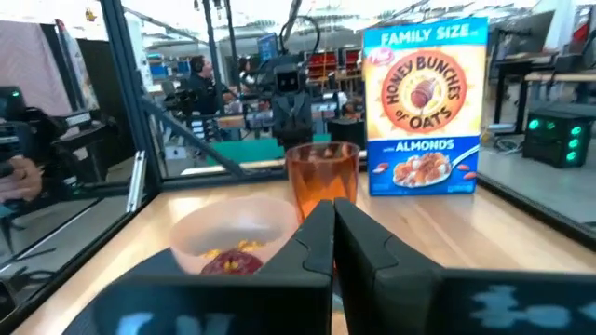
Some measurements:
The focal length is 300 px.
- How far away does point (115, 197) sit from the point where this was shot? [centimetres] Answer in JSON.
- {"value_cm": 73.9}
- Between point (524, 164) and point (211, 215), which is at greater depth? Answer in JSON.
- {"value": "point (524, 164)"}
- Give me the range from the camera to point (332, 184). [centimetres] Answer in JSON.
- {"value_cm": 33.8}
- Checking: how far is point (110, 243) from my camera right now? [centimetres] Answer in JSON.
- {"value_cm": 52.2}
- Depth of point (593, 101) minus depth of point (149, 151)? [centimetres] Answer in JSON.
- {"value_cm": 237.3}
- Distance from point (211, 215) to point (524, 164)? [centimetres] Answer in JSON.
- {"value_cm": 351.5}
